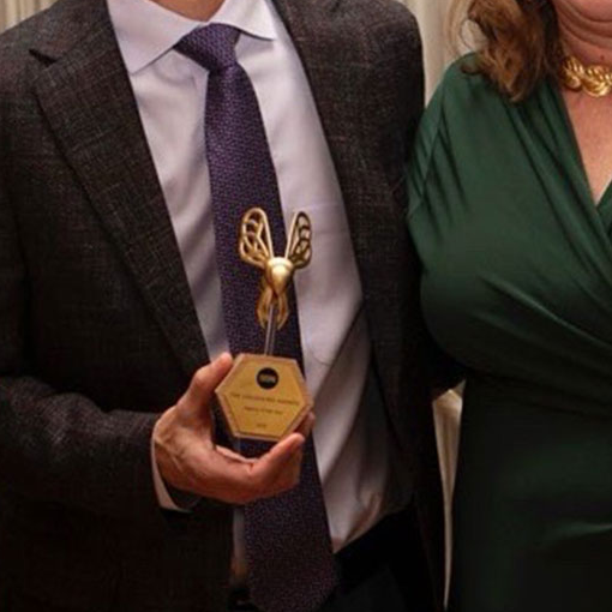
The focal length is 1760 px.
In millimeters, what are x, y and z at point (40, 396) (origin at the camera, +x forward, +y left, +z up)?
(1907, 288, -98)

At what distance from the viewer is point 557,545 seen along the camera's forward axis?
1.88 meters

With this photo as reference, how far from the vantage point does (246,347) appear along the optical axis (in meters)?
1.89

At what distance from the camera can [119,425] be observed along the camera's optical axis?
1.83 m

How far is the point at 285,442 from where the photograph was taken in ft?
5.45

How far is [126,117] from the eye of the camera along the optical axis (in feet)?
6.26

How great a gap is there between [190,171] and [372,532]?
47 cm

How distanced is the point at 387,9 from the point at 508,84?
0.21m

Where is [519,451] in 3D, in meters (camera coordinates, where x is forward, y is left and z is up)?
(1.91, -0.23, -0.16)

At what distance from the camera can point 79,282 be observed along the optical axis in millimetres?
1893

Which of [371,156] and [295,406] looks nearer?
[295,406]

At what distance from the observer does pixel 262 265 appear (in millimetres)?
1830

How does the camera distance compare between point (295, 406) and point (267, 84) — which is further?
point (267, 84)

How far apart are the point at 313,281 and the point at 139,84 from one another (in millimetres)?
294

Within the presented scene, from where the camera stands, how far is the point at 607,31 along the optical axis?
1.91 metres

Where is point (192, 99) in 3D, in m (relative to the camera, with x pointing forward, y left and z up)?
(1.97, 0.13, 0.23)

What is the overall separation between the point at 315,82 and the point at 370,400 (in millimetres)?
372

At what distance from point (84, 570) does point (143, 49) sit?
58 cm

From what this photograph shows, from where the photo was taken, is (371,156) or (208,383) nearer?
(208,383)

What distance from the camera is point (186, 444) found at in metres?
1.73

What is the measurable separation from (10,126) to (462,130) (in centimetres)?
50
